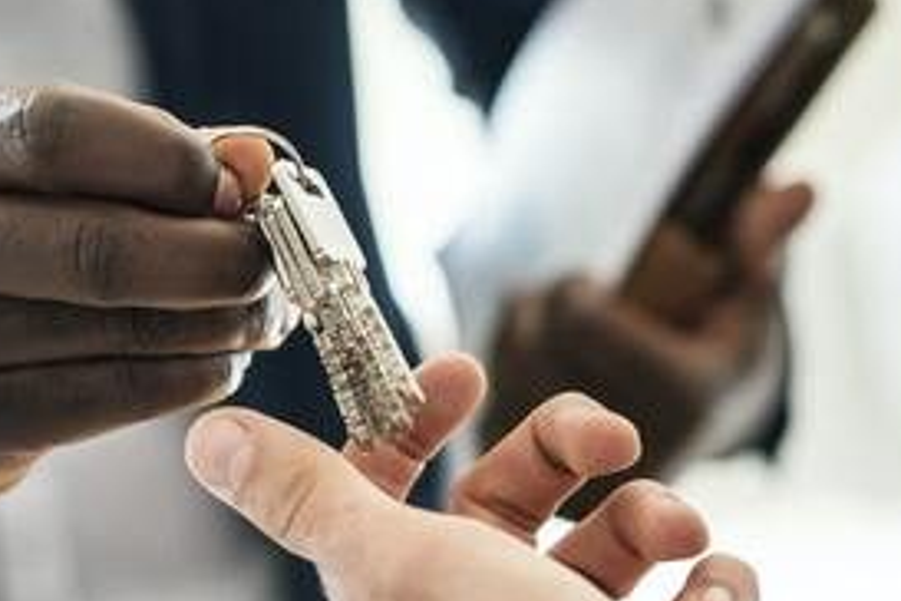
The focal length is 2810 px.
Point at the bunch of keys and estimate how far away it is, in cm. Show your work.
Pixel: (334, 298)
Endpoints: (262, 130), (394, 437)
Size in pixels = √((394 - 262)² + (437 - 130)²) = 334 px
Physical size ≈ 8.5 cm
Distance = focal length · physical size / size in pixels = 2810 · 8.5 / 334 = 71.5 cm
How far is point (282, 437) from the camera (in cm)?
74.5
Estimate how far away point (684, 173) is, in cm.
96.7
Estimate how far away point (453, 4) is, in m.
1.129
